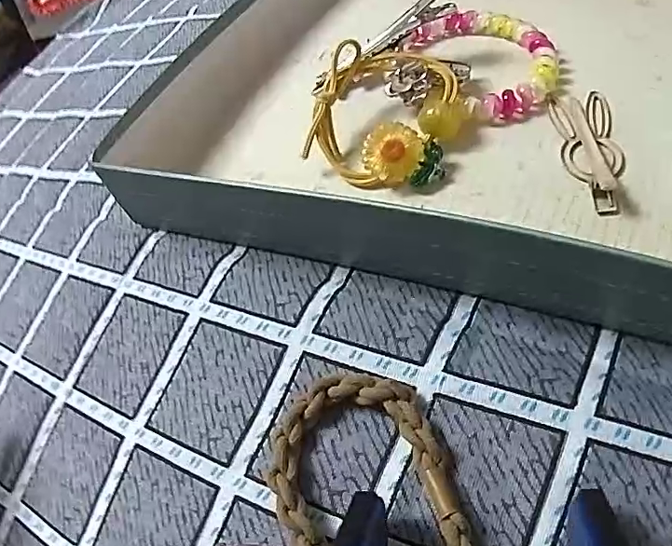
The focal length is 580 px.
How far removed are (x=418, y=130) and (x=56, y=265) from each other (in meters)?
0.154

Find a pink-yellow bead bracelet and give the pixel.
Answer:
(524, 94)

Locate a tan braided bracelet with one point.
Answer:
(434, 466)

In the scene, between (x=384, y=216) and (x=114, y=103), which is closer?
(x=384, y=216)

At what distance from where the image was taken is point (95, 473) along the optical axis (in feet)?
0.521

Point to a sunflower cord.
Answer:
(388, 147)

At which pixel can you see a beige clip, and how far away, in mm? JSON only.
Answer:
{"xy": [593, 147], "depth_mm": 164}

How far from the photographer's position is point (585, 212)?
15.5 centimetres

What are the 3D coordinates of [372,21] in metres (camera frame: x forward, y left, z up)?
(0.250, -0.011, 0.117)

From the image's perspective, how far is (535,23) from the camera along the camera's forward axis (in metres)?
0.220

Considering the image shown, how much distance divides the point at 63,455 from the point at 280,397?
8.1 centimetres

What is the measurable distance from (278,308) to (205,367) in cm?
2.8

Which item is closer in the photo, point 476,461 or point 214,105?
point 476,461

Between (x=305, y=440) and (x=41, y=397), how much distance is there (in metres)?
0.107

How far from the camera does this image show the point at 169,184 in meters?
0.170

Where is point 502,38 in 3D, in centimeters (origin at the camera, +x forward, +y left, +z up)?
(21.4, -6.2, 9.8)

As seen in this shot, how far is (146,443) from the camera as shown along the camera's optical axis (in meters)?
0.158

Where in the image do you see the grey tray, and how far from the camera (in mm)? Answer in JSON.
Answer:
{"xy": [583, 296], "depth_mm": 127}

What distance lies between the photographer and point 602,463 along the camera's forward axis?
11.6cm

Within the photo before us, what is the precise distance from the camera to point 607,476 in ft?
0.373

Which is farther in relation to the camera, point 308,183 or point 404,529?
point 308,183

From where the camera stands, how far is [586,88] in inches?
7.32
